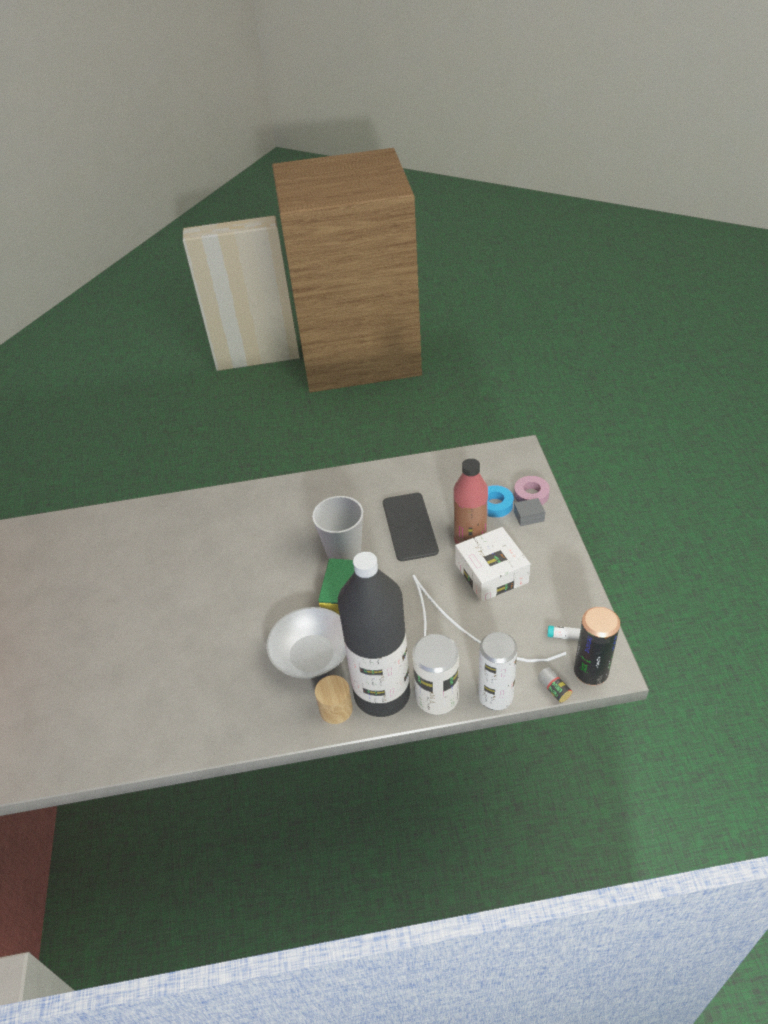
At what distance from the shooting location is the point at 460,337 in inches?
125.78

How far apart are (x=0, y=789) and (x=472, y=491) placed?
2.777ft

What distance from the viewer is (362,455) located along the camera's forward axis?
2.764m

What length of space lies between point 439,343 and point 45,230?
1.685 metres

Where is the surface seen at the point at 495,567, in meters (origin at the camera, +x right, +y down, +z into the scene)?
(0.184, 0.092, 1.378)

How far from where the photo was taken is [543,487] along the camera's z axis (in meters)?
1.545

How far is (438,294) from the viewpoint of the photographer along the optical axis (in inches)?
134.49

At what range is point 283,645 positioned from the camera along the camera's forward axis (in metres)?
1.345

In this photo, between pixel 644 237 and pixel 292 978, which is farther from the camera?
pixel 644 237

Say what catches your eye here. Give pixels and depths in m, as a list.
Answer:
- cylinder (334, 699): 1.222 m

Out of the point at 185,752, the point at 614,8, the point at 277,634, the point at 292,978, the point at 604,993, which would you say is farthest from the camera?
the point at 614,8

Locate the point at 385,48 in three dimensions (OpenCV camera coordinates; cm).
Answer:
(0.7, -216.4, 389.2)

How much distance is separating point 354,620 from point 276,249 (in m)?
2.057

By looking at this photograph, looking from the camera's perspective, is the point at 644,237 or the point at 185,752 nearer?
the point at 185,752

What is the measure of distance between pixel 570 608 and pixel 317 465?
150.2 centimetres

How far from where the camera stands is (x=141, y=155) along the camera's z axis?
12.237 ft

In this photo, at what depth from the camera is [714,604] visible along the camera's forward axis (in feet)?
7.388

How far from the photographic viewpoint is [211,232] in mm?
2785
